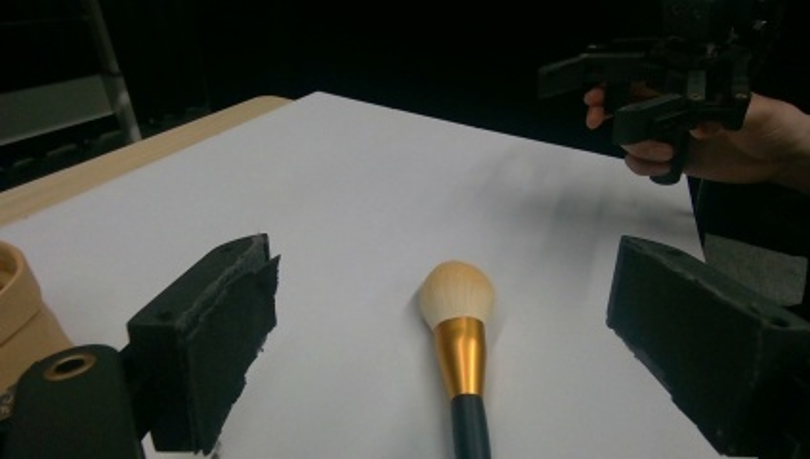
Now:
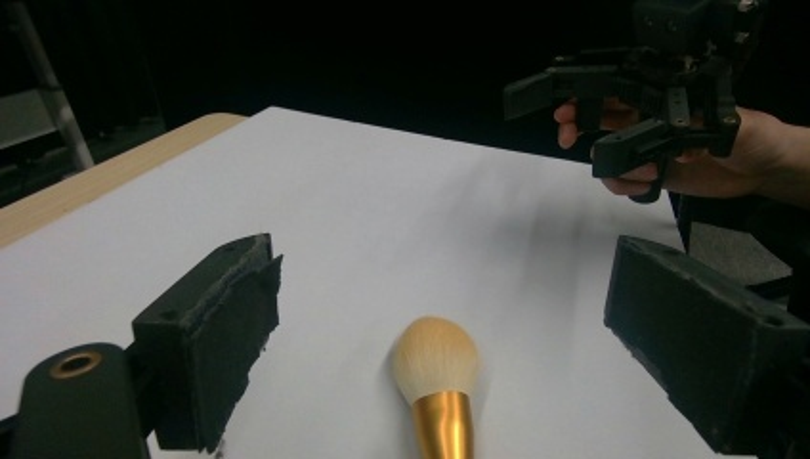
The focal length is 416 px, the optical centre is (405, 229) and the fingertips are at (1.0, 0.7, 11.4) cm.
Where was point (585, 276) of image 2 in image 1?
[603, 253]
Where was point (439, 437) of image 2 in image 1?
[457, 350]
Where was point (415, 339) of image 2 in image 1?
[440, 275]
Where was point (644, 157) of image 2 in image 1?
[660, 127]
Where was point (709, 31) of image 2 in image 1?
[731, 20]
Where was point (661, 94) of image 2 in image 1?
[683, 76]
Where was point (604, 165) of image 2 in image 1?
[623, 132]
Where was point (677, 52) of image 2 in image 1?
[701, 40]
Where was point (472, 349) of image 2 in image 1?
[490, 288]
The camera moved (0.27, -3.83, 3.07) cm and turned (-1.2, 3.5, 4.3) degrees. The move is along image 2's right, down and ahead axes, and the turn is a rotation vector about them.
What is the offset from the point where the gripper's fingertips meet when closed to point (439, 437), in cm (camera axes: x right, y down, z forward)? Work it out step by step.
In image 1: (457, 350)
Lens distortion: small
Without the rotation = (457, 350) rotated by (1.2, -3.5, -4.3) degrees = (440, 337)
Shift in y = 337 − 437 = -100 px
Pixels from centre = 337 − 229 = 108 px
Depth = (focal length × move down − pixels from centre × move ahead) / shift = (416 × (-3.83) − 108 × 3.07) / (-100) = (-1593.28 − 331.56) / (-100) = -1924.84 / (-100) = 19.2 cm
Right of the camera = (x − centre x) × depth / focal length = (439 − 405) × 19.2 / 416 = 1.6 cm
Down from the camera = (y − centre y) × depth / focal length = (437 − 229) × 19.2 / 416 = 9.6 cm
From the fingertips = (right, down, depth) − fingertips = (1.6, 9.6, 19.2) − (1.0, 0.7, 11.4) = (0.6, 8.9, 7.8) cm
Between the fingers? no
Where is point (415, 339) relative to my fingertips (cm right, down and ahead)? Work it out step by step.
In image 1: (440, 275)
Lens distortion: small
Without the rotation = (440, 275) rotated by (1.2, -3.5, -4.3) degrees = (417, 264)
Shift in y = 264 − 339 = -75 px
Pixels from centre = 264 − 229 = 35 px
Depth = (focal length × move down − pixels from centre × move ahead) / shift = (416 × (-3.83) − 35 × 3.07) / (-75) = (-1593.28 − 107.45) / (-75) = -1700.73 / (-75) = 22.7 cm
Right of the camera = (x − centre x) × depth / focal length = (415 − 405) × 22.7 / 416 = 0.5 cm
Down from the camera = (y − centre y) × depth / focal length = (339 − 229) × 22.7 / 416 = 6.0 cm
From the fingertips = (right, down, depth) − fingertips = (0.5, 6.0, 22.7) − (1.0, 0.7, 11.4) = (-0.5, 5.3, 11.3) cm
Between the fingers? no
